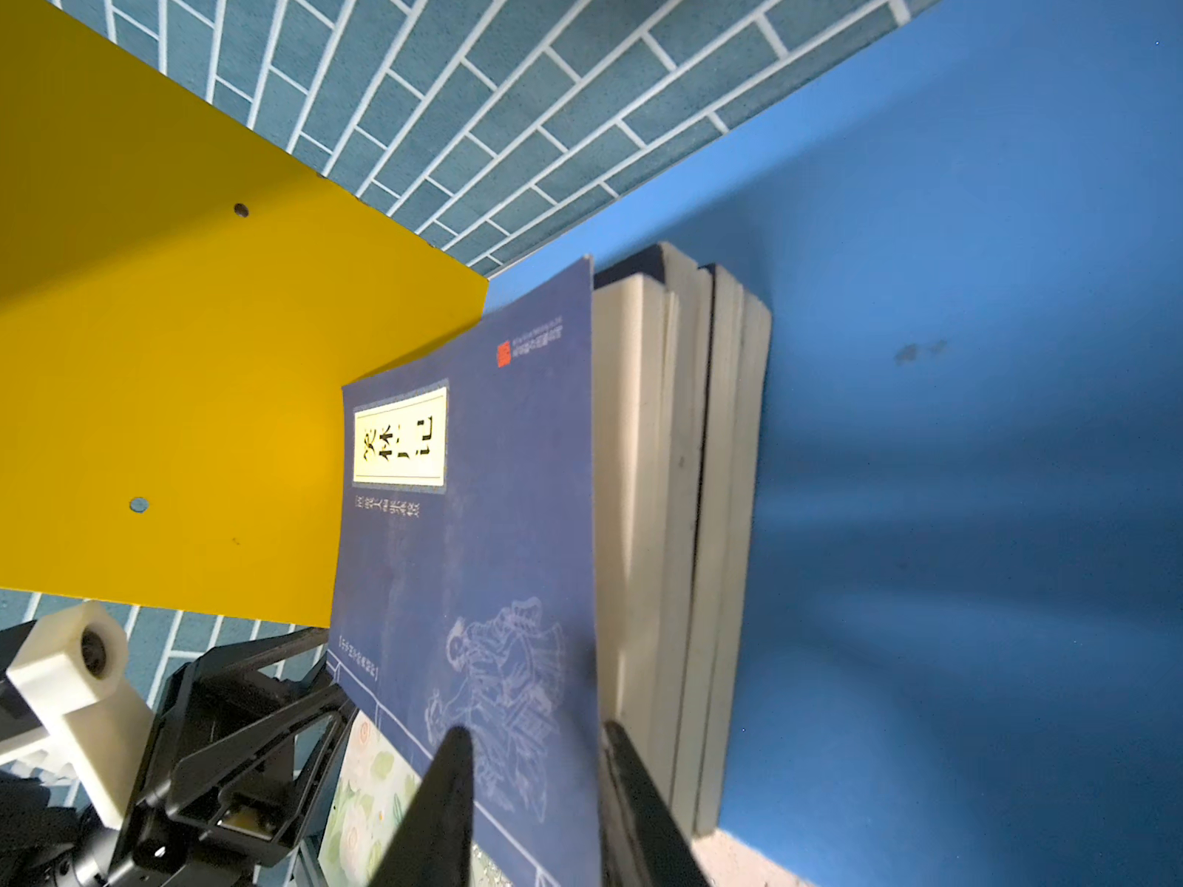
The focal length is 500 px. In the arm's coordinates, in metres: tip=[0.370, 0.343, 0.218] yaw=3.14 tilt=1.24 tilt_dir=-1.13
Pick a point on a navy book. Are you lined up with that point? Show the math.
Navy book: pixel (462, 605)
Spot straight below the gripper: (539, 751)
Error right in the picture ≈ -0.028 m
Error up in the picture ≈ 0.033 m
Picture right, in the arm's axes = (cos(yaw), sin(yaw)) = (cos(3.14), sin(3.14)) = (-1.000, 0.002)
Picture up, in the arm's axes = (-sin(yaw), cos(yaw)) = (-0.002, -1.000)
Move = error right * picture right + error up * picture up = -0.028 * (-1.000, 0.002) + 0.033 * (-0.002, -1.000) = (0.028, -0.033) m
Target = tip + move = (0.370, 0.343) + (0.028, -0.033) = (0.398, 0.310) m
Length of the move = sqrt(0.028^2 + (-0.033)^2) = 0.043 m
Lined up (within 0.02 m)? 0.043 >= 0.02, so no
